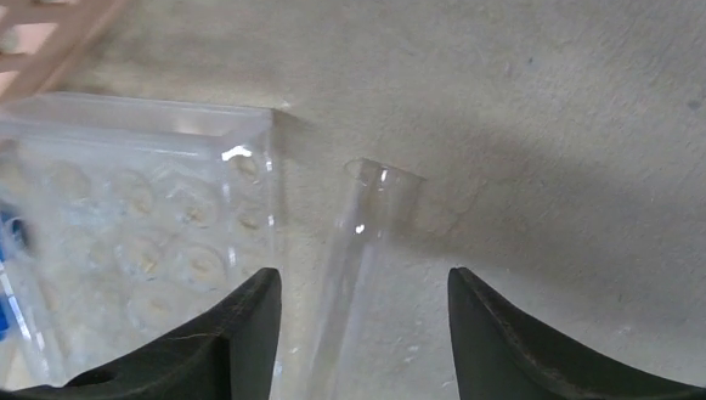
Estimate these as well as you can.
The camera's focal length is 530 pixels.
Prompt: Of the spot at (694, 328) and the spot at (63, 348), which one is farther from the camera?
Response: The farther one is the spot at (63, 348).

Prompt: distance camera the spot at (616, 55)
Response: Roughly 13.0 cm.

Prompt: Work out how far the spot at (91, 1) is from the camera's viewpoint.
Response: About 14.3 cm from the camera.

Prompt: Estimate how far from the lens the spot at (521, 297) is.
Response: The depth is 15.8 cm.

